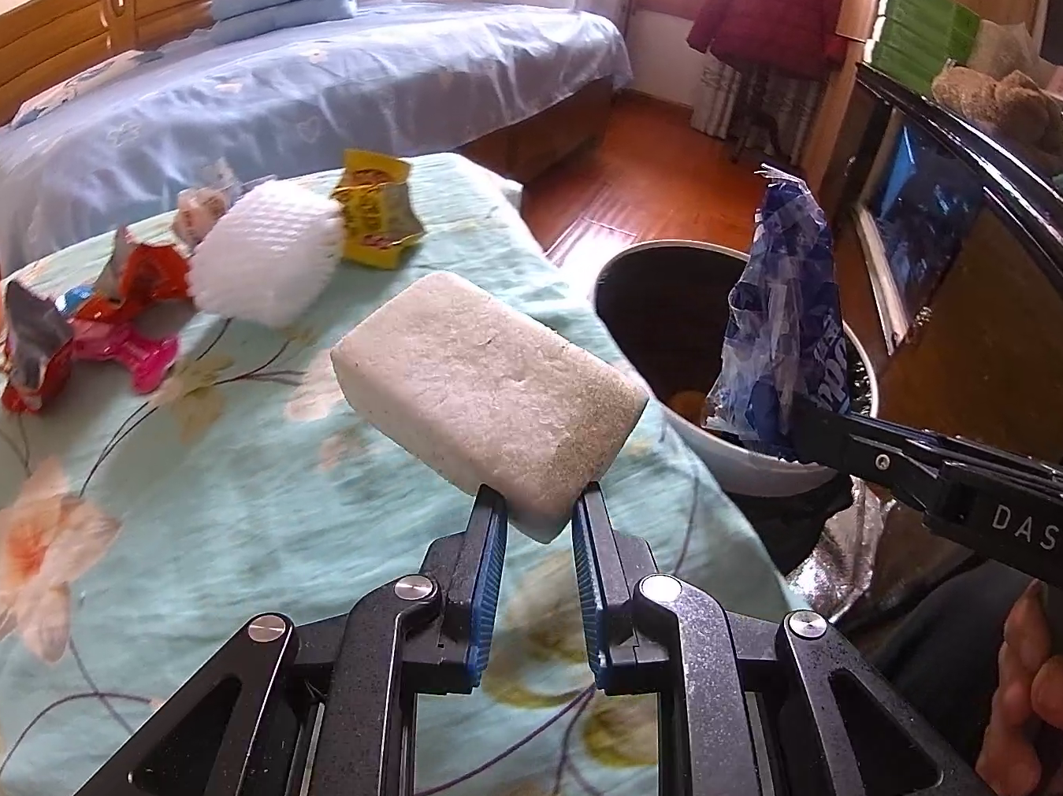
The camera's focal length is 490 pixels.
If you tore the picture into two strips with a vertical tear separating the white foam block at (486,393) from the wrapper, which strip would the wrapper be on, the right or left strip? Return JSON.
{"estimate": "right"}
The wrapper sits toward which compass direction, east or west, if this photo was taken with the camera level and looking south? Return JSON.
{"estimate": "west"}
